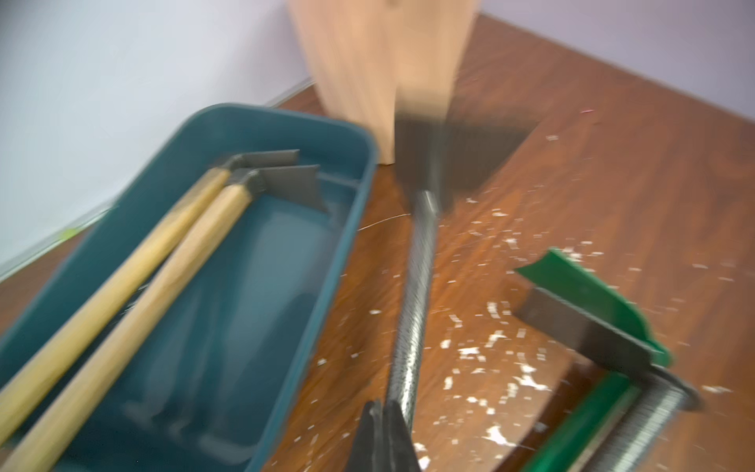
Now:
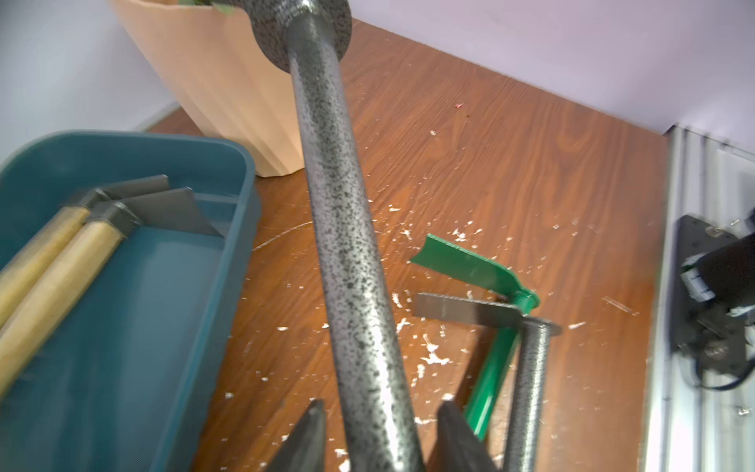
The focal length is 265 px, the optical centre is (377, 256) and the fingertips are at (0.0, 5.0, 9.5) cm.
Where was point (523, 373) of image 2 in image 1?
[628, 424]
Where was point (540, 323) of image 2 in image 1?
[673, 383]
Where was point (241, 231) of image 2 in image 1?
[359, 214]
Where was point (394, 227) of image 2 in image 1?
[498, 233]
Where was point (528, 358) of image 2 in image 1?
[639, 412]
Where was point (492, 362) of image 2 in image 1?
[593, 403]
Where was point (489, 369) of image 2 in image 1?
[588, 409]
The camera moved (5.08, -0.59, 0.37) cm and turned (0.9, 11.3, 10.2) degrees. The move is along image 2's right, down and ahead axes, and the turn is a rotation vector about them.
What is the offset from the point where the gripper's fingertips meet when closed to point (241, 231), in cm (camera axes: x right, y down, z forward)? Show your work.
Match in image 1: (359, 214)
Lens distortion: small
Without the rotation = (359, 214) rotated by (-0.9, -11.3, -10.2) degrees = (298, 226)
Parallax in x = 298 − 241 = 57 px
Pixels from centre = 298 − 377 = -79 px
Depth = (focal length × move right − pixels from centre × move ahead) ÷ parallax = (265 × 5.08 − (-79) × 0.37) ÷ 57 = (1346.2 − (-29.23)) ÷ 57 = 1375.43 ÷ 57 = 24.1 cm
Right of the camera ≈ -12.4 cm
Down from the camera ≈ -2.1 cm
From the fingertips = (right, down, depth) − fingertips = (-12.4, -2.1, 24.1) − (0.0, 5.0, 9.5) = (-12.4, -7.1, 14.6) cm
Would the fingertips close on that exact spot? no
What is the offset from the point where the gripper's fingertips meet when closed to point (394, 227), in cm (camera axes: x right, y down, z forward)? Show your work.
Match in image 1: (498, 233)
Lens distortion: small
Without the rotation = (498, 233) rotated by (-0.9, -11.3, -10.2) degrees = (434, 223)
Parallax in x = 434 − 394 = 40 px
Pixels from centre = 434 − 377 = 57 px
Depth = (focal length × move right − pixels from centre × move ahead) ÷ parallax = (265 × 5.08 − 57 × 0.37) ÷ 40 = (1346.2 − 21.09) ÷ 40 = 1325.11 ÷ 40 = 33.1 cm
Right of the camera ≈ 2.0 cm
Down from the camera ≈ -3.3 cm
From the fingertips = (right, down, depth) − fingertips = (2.0, -3.3, 33.1) − (0.0, 5.0, 9.5) = (2.0, -8.3, 23.6) cm
Would the fingertips close on that exact spot? no
